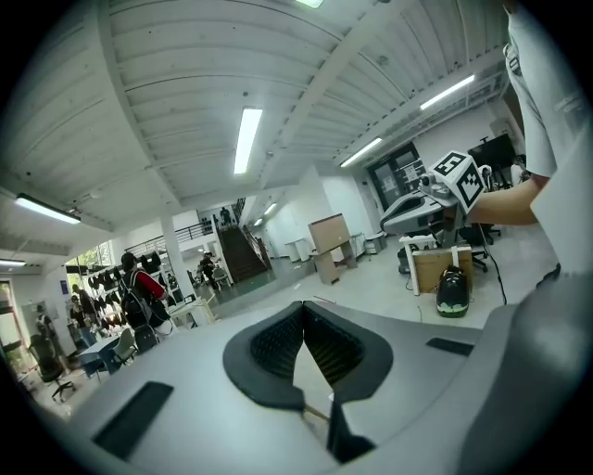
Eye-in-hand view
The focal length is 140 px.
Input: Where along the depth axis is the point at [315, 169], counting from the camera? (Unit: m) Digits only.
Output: 3.514
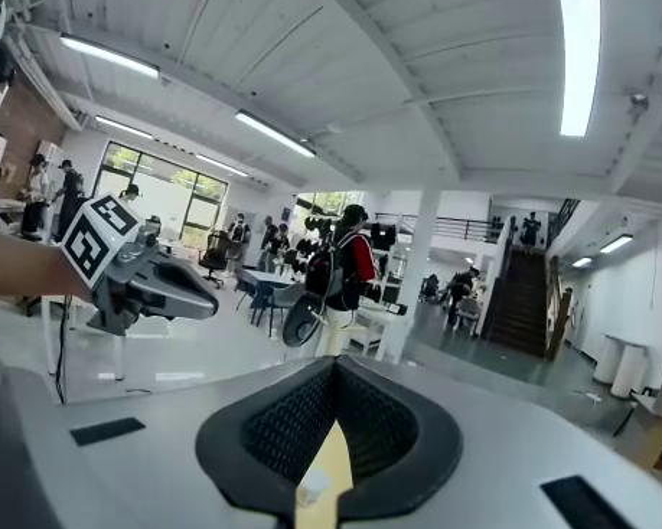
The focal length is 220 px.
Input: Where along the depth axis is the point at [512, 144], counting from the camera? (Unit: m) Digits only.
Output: 1.762
